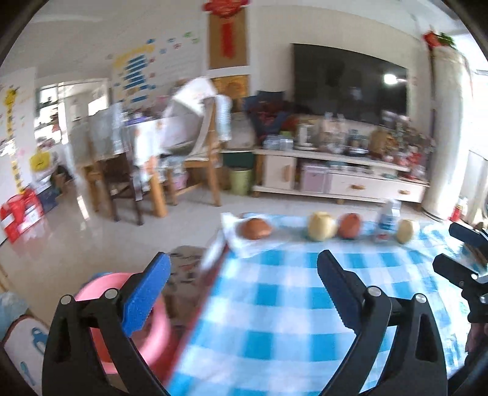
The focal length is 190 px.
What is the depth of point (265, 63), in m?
1.384
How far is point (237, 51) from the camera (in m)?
1.368
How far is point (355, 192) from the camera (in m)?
1.436
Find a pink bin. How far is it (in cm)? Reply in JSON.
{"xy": [151, 340], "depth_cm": 19.7}
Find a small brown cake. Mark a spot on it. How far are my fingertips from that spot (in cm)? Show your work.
Where the fingertips would meet: at (244, 250), depth ≈ 13.1 cm
Small brown cake: at (255, 228), depth ≈ 49.1 cm
Ahead = object depth − fingertip depth = 49.1 − 13.1 = 36.0 cm
Right of the fingertips ≈ 2.6 cm
Down from the fingertips ≈ 3.7 cm
Distance = √(ahead² + right² + down²) = √(36.0² + 2.6² + 3.7²) = 36.3 cm
